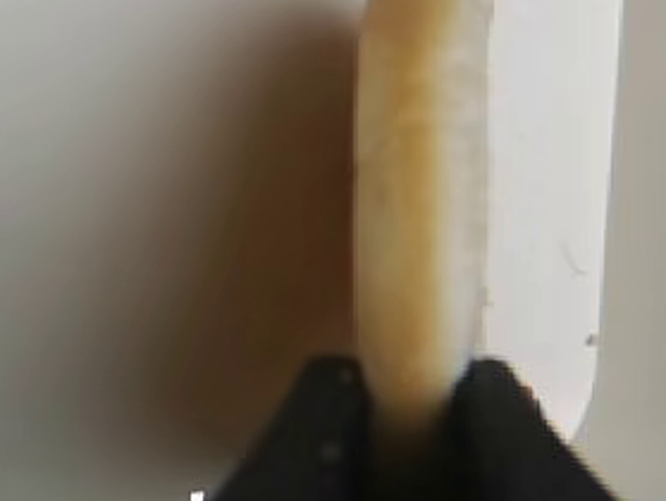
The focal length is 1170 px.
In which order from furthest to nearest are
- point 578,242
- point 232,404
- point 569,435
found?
point 569,435, point 578,242, point 232,404

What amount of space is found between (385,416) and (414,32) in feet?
0.12

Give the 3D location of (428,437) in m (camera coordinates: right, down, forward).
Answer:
(0.009, 0.017, 0.109)

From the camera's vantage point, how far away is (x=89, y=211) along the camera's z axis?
0.15m

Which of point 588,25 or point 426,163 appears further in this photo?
point 588,25

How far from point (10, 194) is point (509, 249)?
0.10 m

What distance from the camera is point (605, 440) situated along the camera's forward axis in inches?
10.12

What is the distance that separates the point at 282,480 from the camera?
0.303 feet

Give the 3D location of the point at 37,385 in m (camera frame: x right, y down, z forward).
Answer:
(-0.039, 0.018, 0.159)

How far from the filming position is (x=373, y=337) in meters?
0.11

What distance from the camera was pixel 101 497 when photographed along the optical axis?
0.17 meters

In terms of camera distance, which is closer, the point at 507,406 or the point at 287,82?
the point at 507,406

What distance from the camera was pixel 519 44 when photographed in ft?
0.67

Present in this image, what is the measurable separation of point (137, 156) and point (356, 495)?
70mm

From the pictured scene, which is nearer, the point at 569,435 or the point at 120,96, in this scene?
the point at 120,96

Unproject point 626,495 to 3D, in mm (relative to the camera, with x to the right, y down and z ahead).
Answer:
(63, 52, 252)

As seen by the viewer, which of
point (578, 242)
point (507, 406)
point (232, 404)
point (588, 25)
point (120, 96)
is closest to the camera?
point (507, 406)

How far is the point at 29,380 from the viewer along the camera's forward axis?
0.16m

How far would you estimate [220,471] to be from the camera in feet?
0.61

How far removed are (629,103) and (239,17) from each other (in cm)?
9.9

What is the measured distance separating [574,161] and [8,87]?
0.12 metres

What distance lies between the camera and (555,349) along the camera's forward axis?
9.54 inches

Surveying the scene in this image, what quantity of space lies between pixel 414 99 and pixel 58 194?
6.0 cm
